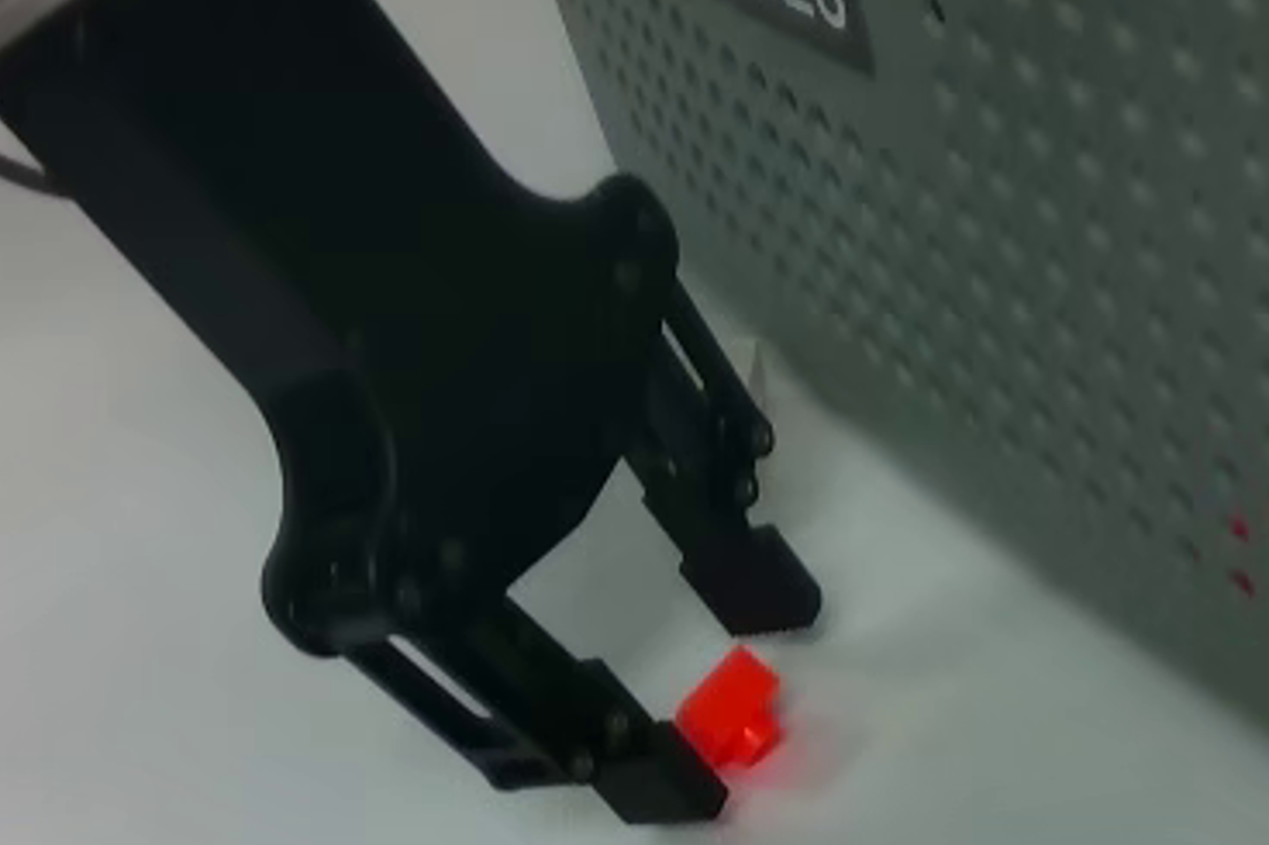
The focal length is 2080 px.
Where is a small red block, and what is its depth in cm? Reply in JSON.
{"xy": [732, 715], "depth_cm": 33.9}
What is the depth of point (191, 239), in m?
0.246
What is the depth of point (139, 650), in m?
0.411
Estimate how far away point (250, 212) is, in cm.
24.4
